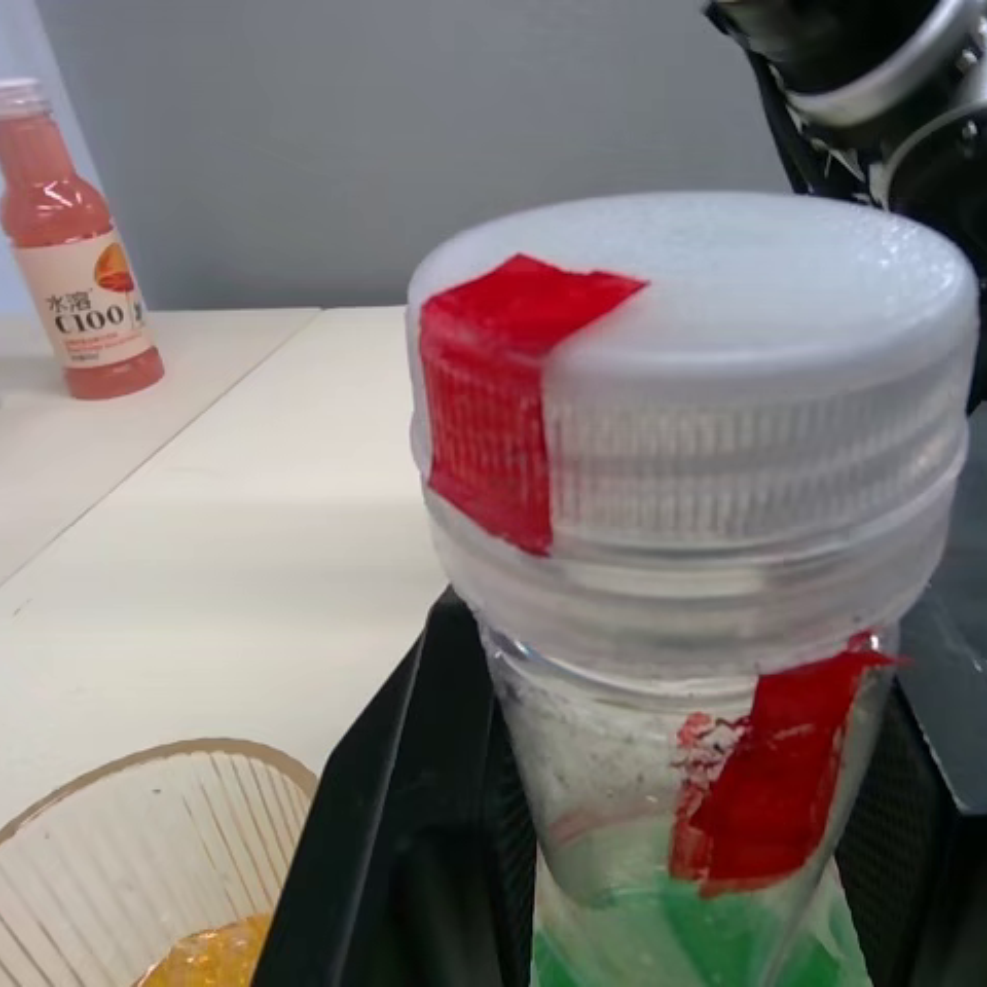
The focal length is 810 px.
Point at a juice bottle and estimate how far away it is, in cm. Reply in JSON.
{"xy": [58, 225], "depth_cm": 50.5}
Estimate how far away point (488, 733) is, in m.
0.061
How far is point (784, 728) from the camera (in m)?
0.057
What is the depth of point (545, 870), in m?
0.071
